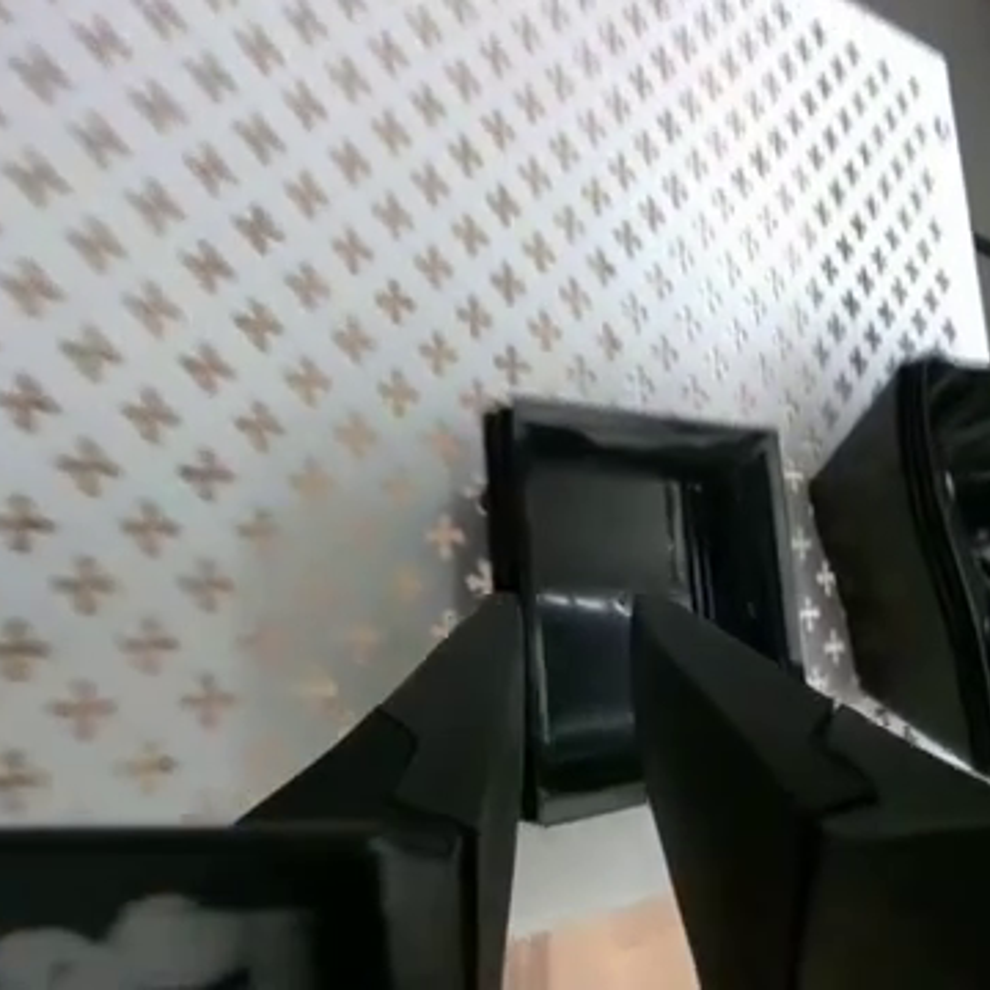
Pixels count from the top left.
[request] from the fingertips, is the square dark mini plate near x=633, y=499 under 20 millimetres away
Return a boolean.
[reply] false
